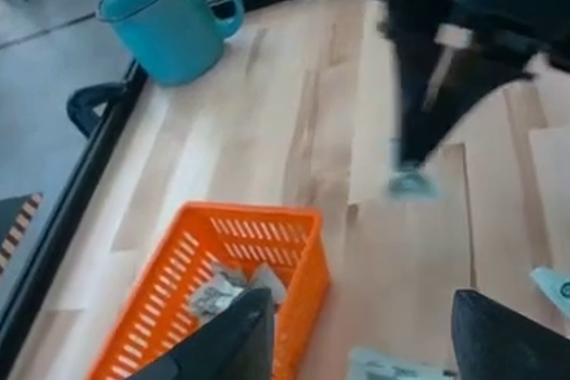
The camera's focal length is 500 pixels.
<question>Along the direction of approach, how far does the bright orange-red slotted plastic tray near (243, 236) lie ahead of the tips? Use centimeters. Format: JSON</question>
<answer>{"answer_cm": 22.5}</answer>
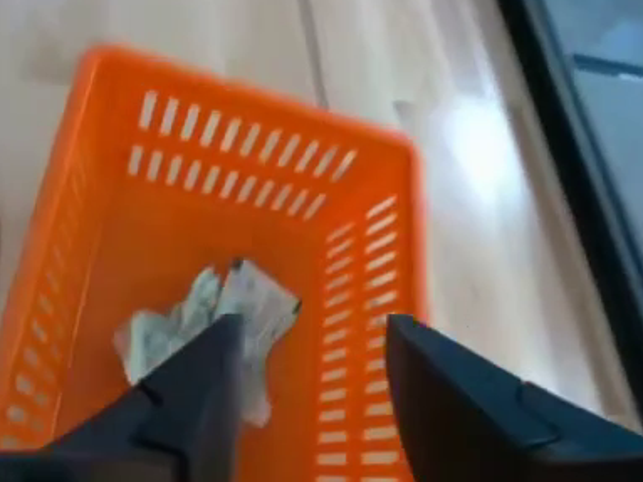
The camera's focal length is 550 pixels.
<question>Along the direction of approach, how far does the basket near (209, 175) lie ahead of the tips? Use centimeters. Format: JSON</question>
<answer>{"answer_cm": 10.2}</answer>
